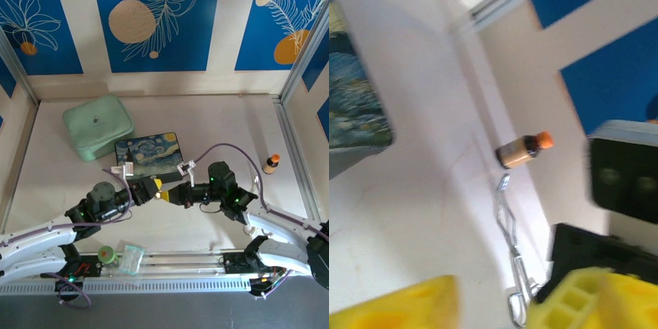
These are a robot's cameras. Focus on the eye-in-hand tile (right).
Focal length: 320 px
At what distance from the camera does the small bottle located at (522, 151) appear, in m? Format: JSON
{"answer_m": 0.548}

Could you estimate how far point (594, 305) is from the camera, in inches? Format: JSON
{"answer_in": 4.8}

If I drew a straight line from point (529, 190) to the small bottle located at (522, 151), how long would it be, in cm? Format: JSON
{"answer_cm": 11.9}

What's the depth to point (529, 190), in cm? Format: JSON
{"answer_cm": 63.7}

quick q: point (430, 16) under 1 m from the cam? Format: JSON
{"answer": true}

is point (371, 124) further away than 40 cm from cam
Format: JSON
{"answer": false}

